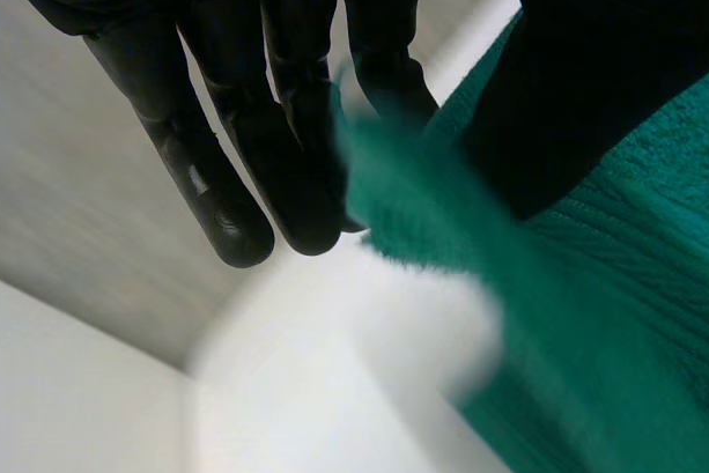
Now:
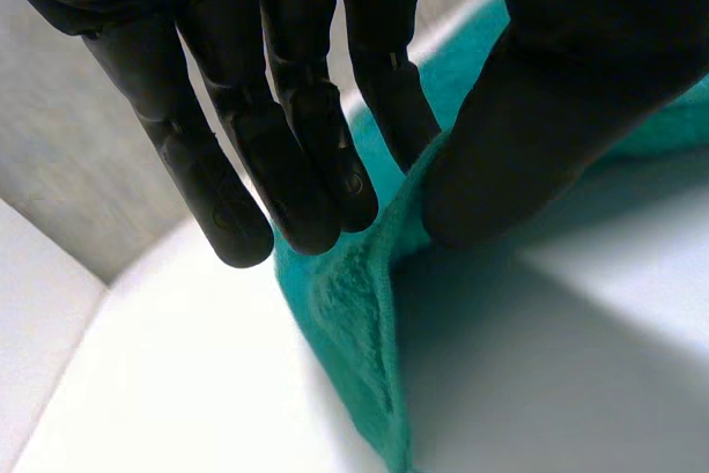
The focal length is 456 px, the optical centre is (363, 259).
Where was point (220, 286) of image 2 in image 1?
[328, 365]
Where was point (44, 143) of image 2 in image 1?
[98, 255]
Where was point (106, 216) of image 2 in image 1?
[167, 305]
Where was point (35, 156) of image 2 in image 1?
[92, 269]
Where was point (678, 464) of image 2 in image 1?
out of view
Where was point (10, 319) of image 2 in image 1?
[129, 432]
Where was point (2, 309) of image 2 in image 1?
[119, 424]
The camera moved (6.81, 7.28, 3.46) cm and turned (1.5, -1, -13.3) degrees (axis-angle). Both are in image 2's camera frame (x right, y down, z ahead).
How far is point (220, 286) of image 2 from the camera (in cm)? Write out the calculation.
Match in image 1: (328, 365)
Lens distortion: small
Corrected for the turn = (328, 365) rotated by (-1.5, 1, 13.3) degrees = (311, 367)
Disparity in x = 311 - 220 = 91 px
Pixels from centre = 311 - 363 = -52 px
Depth = (focal length · move right - pixels from centre · move ahead) / disparity = (456 · 6.81 - (-52) · 3.46) / 91 = (3105.36 - (-179.92)) / 91 = 3285.28 / 91 = 36.1 cm
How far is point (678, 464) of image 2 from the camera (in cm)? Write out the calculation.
Match in image 1: out of view, so can't triangulate
Depth ≈ 11.5 cm
